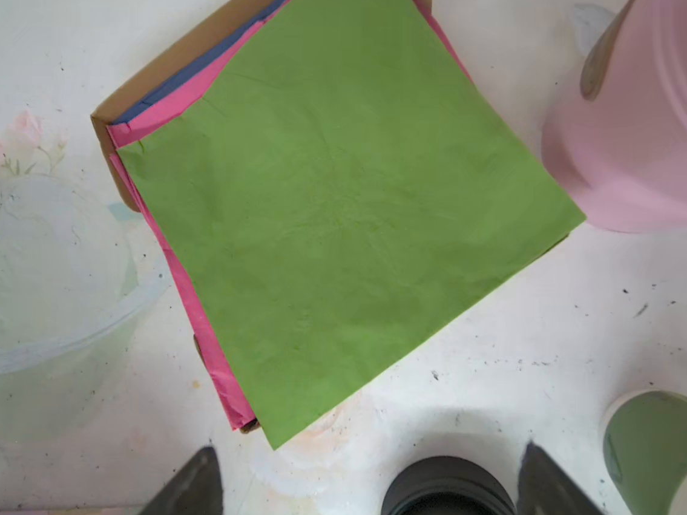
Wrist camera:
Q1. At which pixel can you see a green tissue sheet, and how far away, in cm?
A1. column 339, row 204, 23.5 cm

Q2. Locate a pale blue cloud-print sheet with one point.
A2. I don't see a pale blue cloud-print sheet.

